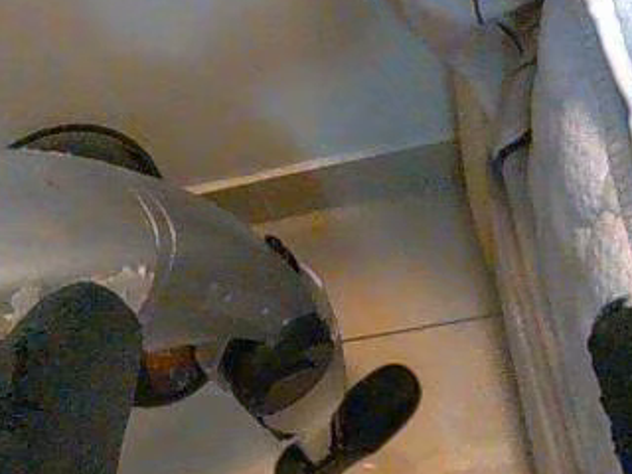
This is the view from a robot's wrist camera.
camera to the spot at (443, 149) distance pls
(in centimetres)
88.5 cm
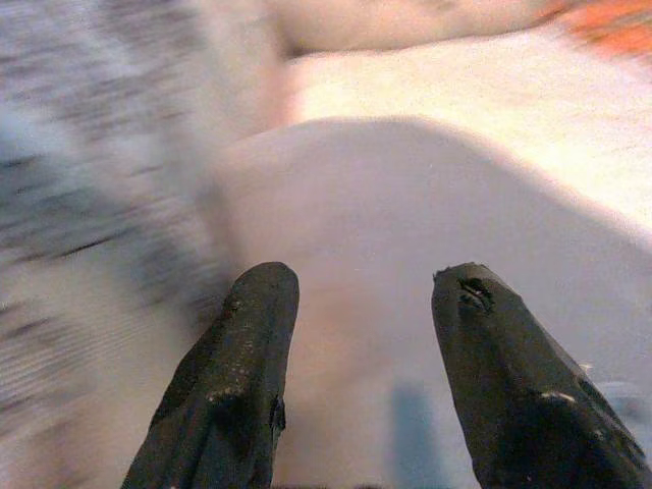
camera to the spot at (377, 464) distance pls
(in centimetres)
14.4 cm
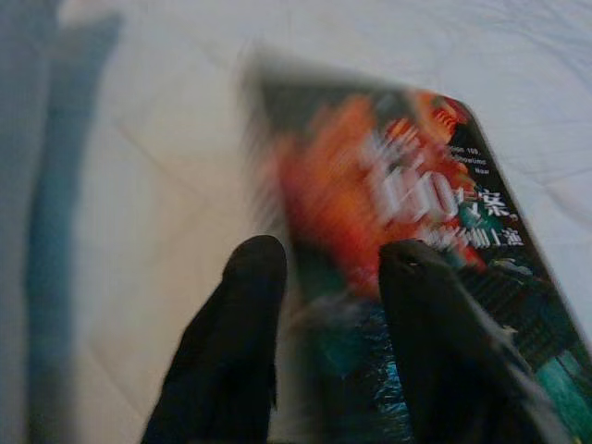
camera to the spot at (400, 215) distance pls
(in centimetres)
15.5 cm
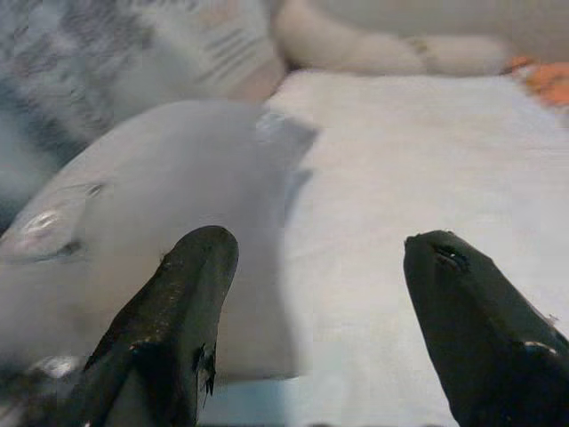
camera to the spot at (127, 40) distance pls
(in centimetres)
50.6 cm
